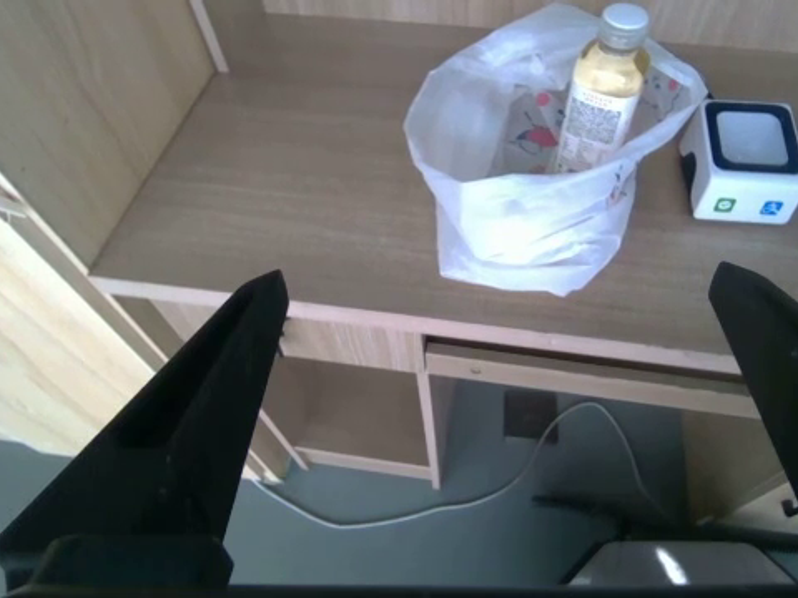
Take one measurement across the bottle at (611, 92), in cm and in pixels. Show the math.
True size ≈ 5.8 cm
Endpoints: (570, 83), (637, 99)
Size in pixels = √((637 − 570)² + (99 − 83)²) = 69 px
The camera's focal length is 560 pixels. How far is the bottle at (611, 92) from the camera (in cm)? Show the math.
Depth = focal length × true size ÷ size in pixels = 560 × 5.8 ÷ 69 = 47.1 cm
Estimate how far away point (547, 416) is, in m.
1.19
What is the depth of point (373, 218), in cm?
55.6
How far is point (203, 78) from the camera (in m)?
0.67
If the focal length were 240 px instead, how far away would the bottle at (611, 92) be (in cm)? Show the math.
Depth = focal length × true size ÷ size in pixels = 240 × 5.8 ÷ 69 = 20.2 cm
